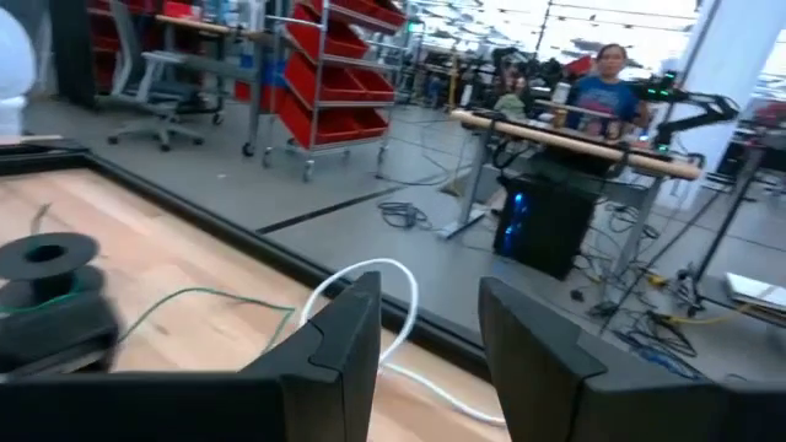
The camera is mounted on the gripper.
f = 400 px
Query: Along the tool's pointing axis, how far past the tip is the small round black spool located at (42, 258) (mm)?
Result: about 188 mm
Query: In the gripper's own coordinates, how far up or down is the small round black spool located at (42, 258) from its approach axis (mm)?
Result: down: 81 mm
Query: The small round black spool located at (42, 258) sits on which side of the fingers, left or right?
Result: left
